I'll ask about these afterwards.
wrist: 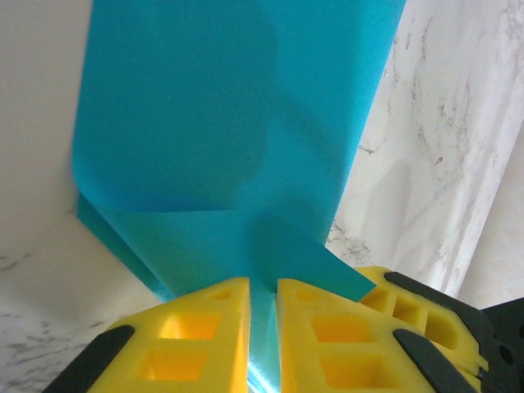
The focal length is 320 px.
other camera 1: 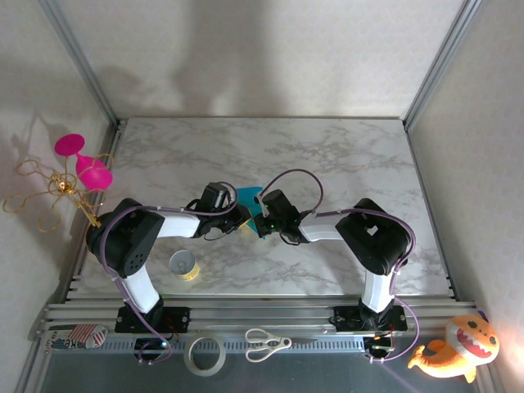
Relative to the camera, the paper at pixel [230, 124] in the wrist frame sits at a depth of 8.0 cm.
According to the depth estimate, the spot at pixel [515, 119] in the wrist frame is 45.9 cm from the camera.
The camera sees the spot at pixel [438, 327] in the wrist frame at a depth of 11.0 cm.
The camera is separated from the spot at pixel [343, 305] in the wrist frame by 7.2 cm.
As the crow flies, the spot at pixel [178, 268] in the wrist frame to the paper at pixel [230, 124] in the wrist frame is 3.8 cm.
